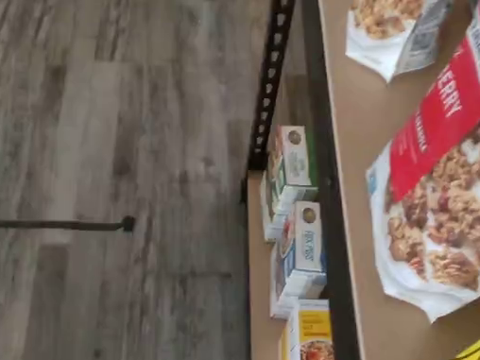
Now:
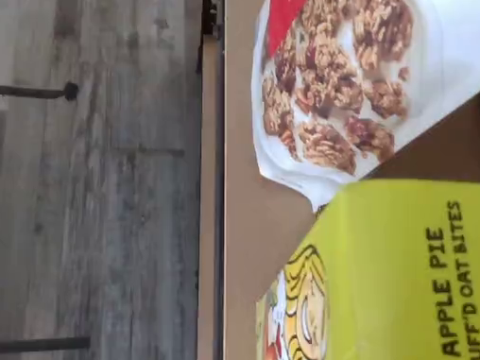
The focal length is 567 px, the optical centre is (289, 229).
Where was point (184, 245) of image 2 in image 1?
out of view
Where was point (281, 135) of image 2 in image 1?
[409, 261]
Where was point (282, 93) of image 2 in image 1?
[413, 228]
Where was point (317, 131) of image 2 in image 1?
[448, 258]
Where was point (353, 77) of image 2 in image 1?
out of view
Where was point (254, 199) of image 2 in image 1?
[381, 313]
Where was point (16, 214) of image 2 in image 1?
[77, 340]
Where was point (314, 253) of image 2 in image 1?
out of view
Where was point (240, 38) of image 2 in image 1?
[353, 185]
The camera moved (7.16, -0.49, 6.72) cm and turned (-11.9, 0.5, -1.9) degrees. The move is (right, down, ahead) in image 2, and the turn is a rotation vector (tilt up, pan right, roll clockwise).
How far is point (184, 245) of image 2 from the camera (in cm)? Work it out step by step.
Same point in image 1: out of view, so can't triangulate
Depth ≈ 101.7 cm
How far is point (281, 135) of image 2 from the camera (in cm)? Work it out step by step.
Same point in image 1: (409, 261)
Lens distortion: small
Corrected for the turn = (409, 261) rotated by (11.9, -0.5, 1.9) degrees = (406, 147)
Disparity in x = 406 − 281 = 125 px
Pixels from centre = 406 − 289 = 117 px
Depth = (focal length × move right − pixels from centre × move ahead) / disparity = (567 × 7.16 − 117 × 6.72) / 125 = (4059.72 − 786.24) / 125 = 3273.48 / 125 = 26.2 cm
